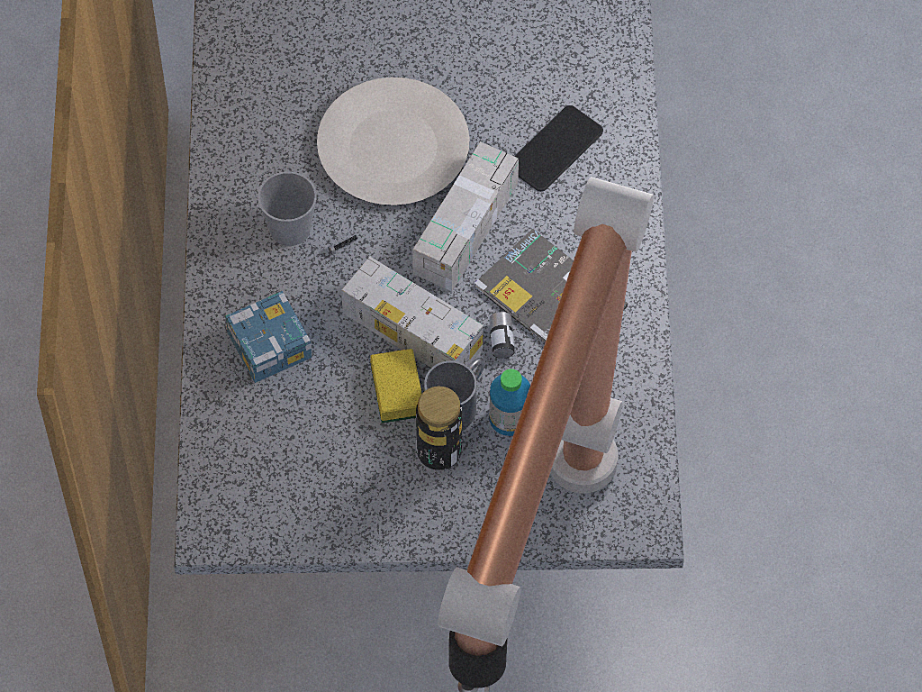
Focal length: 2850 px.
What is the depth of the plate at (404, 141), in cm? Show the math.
Physical size: about 23.3 cm
Endpoints: (317, 141), (468, 141)
Size in the image = 468 - 317 = 151 px
Distance = focal length * physical size / size in the image = 2850 * 23.3 / 151 = 439.8 cm
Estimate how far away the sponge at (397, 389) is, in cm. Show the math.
Physical size: about 10.4 cm
Endpoints: (390, 352), (403, 419)
Size in the image = sqrt((403 - 390)^2 + (419 - 352)^2) = 68 px
Distance = focal length * physical size / size in the image = 2850 * 10.4 / 68 = 435.9 cm
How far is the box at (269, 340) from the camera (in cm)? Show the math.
Physical size: about 10.8 cm
Endpoints: (253, 303), (283, 369)
Size in the image = sqrt((283 - 253)^2 + (369 - 303)^2) = 72 px
Distance = focal length * physical size / size in the image = 2850 * 10.8 / 72 = 427.5 cm
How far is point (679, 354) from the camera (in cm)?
500.1
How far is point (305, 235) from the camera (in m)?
4.301
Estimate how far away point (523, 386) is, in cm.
407.9
